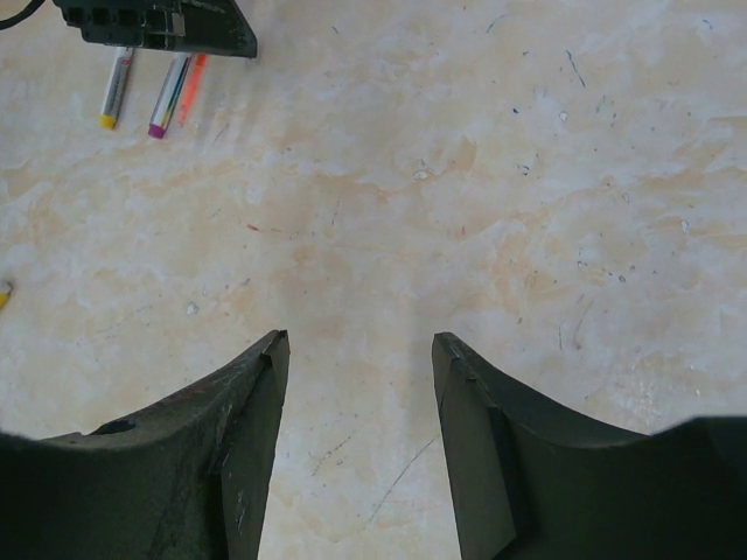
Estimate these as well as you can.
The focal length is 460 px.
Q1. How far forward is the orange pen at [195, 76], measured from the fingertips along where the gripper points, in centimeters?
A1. Approx. 24.4 cm

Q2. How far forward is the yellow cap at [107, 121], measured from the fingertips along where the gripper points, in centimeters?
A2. Approx. 22.7 cm

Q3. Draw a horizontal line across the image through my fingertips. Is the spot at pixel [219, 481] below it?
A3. Yes

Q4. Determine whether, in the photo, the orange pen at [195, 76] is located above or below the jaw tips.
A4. Above

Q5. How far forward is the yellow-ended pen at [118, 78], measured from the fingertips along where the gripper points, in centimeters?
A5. Approx. 25.3 cm

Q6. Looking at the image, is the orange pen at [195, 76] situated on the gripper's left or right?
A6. Left

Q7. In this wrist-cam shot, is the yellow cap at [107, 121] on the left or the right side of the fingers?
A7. Left

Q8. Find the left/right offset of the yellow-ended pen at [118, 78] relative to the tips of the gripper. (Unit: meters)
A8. 0.185 m to the left

